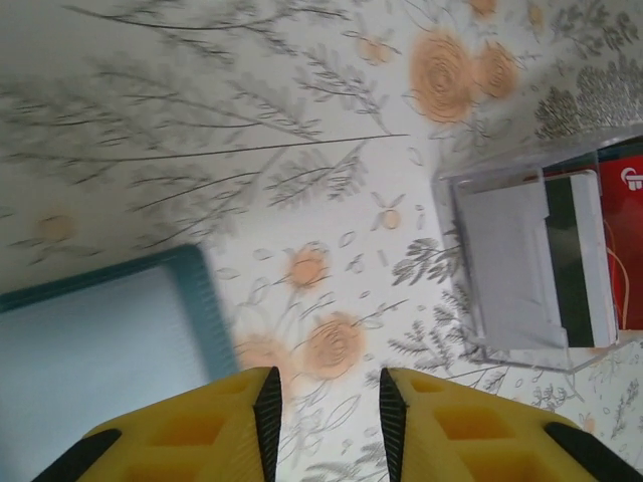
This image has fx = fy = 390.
Operator: Relative to the gripper's current aim, how far over and up or down is the red card at (x=621, y=181)?
[1] left by 5.1in and down by 0.8in [2] left by 5.1in and up by 0.8in [3] right by 5.1in and up by 0.8in [4] right by 5.1in and down by 0.8in
Robot: [3] right by 5.1in and up by 0.8in
Operator: How much does the wrist need to advance for the fingertips to be even with the red card at (x=621, y=181)?
[1] 2.1in [2] 3.9in
Robot: [2] 3.9in
